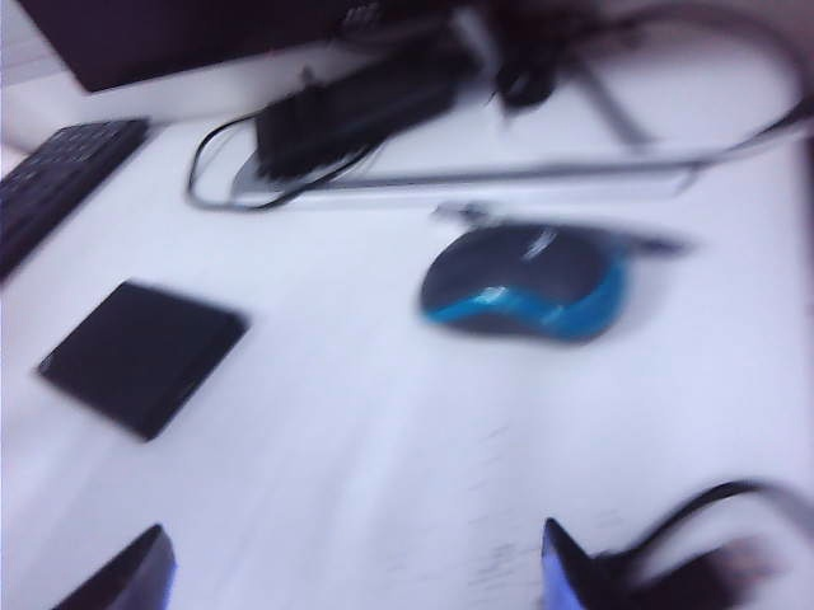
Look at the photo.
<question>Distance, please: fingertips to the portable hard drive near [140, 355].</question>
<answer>Approximately 10.9 inches.</answer>
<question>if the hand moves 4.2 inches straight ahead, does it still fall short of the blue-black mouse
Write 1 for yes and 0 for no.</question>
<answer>1</answer>
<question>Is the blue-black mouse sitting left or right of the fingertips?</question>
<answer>right</answer>
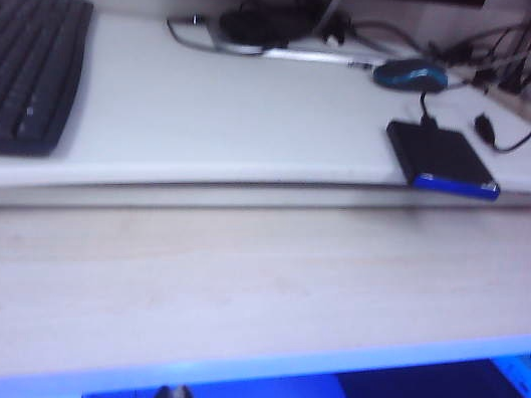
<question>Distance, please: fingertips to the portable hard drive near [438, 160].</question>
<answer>Approximately 16.1 inches.</answer>
